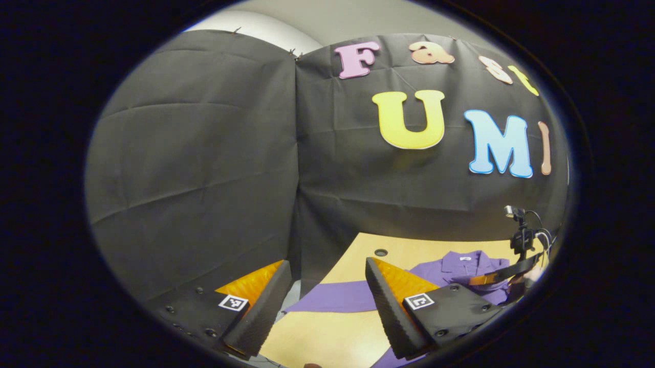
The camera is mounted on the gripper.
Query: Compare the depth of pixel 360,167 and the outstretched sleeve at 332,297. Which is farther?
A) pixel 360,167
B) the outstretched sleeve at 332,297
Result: A) pixel 360,167
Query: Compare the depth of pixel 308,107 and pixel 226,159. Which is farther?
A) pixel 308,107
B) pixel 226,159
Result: A) pixel 308,107
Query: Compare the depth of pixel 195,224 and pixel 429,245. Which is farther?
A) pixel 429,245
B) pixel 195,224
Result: A) pixel 429,245
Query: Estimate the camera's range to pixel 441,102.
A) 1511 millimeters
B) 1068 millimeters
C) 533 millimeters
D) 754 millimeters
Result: C) 533 millimeters
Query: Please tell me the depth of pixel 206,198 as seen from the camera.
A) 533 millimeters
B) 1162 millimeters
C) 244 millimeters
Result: A) 533 millimeters
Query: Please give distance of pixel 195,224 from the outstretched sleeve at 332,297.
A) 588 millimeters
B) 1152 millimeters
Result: A) 588 millimeters
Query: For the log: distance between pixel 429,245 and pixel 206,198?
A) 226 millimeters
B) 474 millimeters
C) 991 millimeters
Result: C) 991 millimeters
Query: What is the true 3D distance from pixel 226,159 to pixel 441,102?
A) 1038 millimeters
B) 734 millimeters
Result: A) 1038 millimeters
